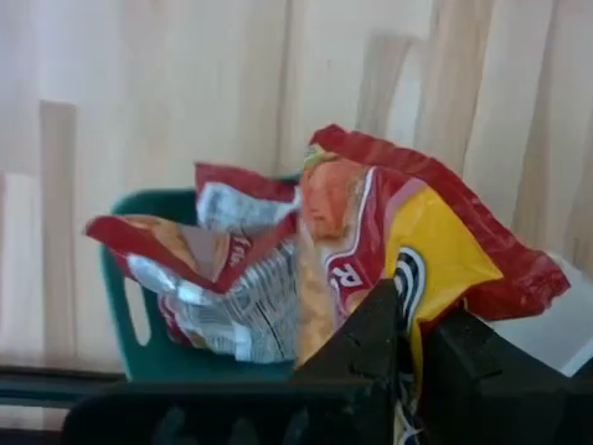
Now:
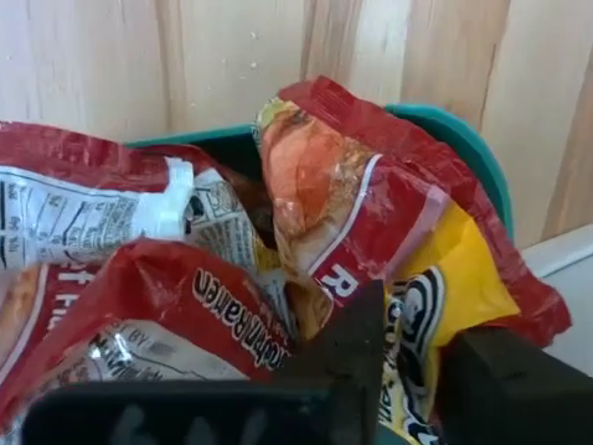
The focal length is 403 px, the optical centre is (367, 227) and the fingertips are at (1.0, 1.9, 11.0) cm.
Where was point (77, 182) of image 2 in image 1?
[250, 194]
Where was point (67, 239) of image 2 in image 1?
[243, 220]
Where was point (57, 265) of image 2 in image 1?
[237, 232]
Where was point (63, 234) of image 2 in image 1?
[241, 218]
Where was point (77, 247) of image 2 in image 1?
[247, 224]
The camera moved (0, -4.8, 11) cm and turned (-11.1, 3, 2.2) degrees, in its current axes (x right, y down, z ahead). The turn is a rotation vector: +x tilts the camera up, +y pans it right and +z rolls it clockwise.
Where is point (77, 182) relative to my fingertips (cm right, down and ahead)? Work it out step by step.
Match in image 1: (250, 194)
Lens distortion: small
Without the rotation = (250, 194) rotated by (11.1, -3, -2.2) degrees = (219, 117)
Parallax in x = 219 - 77 = 142 px
Pixels from centre = 219 - 367 = -148 px
Depth = (focal length · move right - pixels from centre · move ahead) / parallax = (403 · 0 - (-148) · 11) / 142 = (0 - (-1628)) / 142 = 1628 / 142 = 11.5 cm
Right of the camera = (x - centre x) · depth / focal length = (77 - 367) · 11.5 / 403 = -8.3 cm
Down from the camera = (y - centre y) · depth / focal length = (182 - 227) · 11.5 / 403 = -1.3 cm
From the fingertips = (right, down, depth) - fingertips = (-8.3, -1.3, 11.5) - (1.0, 1.9, 11.0) = (-9.3, -3.2, 0.5) cm
Is that point where the fingertips would close? no
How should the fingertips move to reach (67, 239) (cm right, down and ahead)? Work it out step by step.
Match in image 1: (243, 220)
Lens distortion: small
Without the rotation = (243, 220) rotated by (11.1, -3, -2.2) degrees = (215, 145)
Parallax in x = 215 - 67 = 148 px
Pixels from centre = 215 - 367 = -152 px
Depth = (focal length · move right - pixels from centre · move ahead) / parallax = (403 · 0 - (-152) · 11) / 148 = (0 - (-1672)) / 148 = 1672 / 148 = 11.3 cm
Right of the camera = (x - centre x) · depth / focal length = (67 - 367) · 11.3 / 403 = -8.4 cm
Down from the camera = (y - centre y) · depth / focal length = (239 - 227) · 11.3 / 403 = 0.3 cm
From the fingertips = (right, down, depth) - fingertips = (-8.4, 0.3, 11.3) - (1.0, 1.9, 11.0) = (-9.4, -1.6, 0.3) cm
Is that point where the fingertips would close? no
